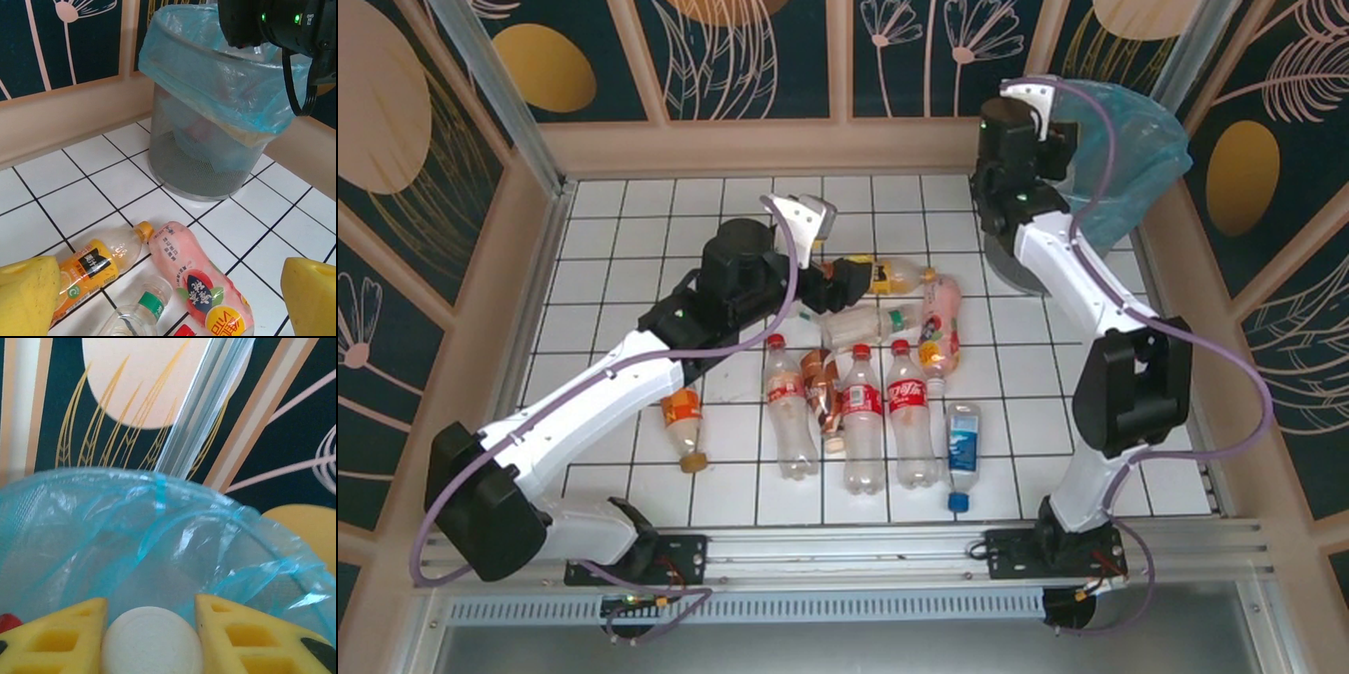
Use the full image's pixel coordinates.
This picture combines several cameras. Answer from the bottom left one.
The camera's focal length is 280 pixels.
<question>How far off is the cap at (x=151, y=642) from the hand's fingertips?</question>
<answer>Something like 2.2cm.</answer>
